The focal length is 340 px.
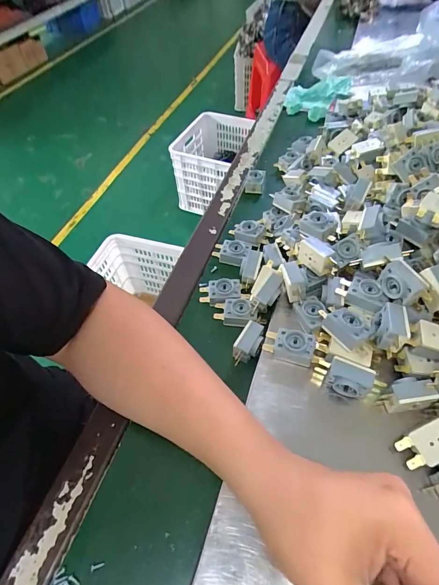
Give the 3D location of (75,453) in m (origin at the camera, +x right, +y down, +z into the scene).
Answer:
(-0.131, 0.146, 0.312)

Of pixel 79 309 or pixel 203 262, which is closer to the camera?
pixel 79 309

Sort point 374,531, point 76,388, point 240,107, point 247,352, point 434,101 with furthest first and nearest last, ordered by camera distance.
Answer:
point 240,107 > point 434,101 > point 76,388 > point 247,352 > point 374,531

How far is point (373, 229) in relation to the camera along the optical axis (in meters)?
0.36

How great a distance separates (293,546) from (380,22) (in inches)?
54.58

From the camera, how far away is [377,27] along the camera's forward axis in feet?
3.52

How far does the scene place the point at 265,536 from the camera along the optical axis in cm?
21.3

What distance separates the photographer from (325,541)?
0.20 meters

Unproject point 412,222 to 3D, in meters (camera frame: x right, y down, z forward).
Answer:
(0.198, -0.072, 0.353)

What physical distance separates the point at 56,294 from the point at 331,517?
0.25 metres

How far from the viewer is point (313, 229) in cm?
39.4

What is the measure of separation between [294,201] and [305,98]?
0.41 meters

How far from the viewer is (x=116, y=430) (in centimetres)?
32.2

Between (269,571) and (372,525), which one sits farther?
(269,571)

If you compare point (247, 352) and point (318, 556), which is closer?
point (318, 556)

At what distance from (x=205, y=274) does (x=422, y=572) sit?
0.33 m

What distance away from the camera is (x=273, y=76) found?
1740 millimetres

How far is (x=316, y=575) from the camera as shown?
7.55 inches

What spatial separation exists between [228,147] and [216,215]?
1.41 metres

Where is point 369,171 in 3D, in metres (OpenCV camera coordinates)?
(0.207, -0.166, 0.474)

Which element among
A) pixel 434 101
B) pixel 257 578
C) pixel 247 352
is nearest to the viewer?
pixel 257 578

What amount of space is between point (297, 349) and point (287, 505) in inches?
5.51

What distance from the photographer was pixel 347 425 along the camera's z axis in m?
0.31
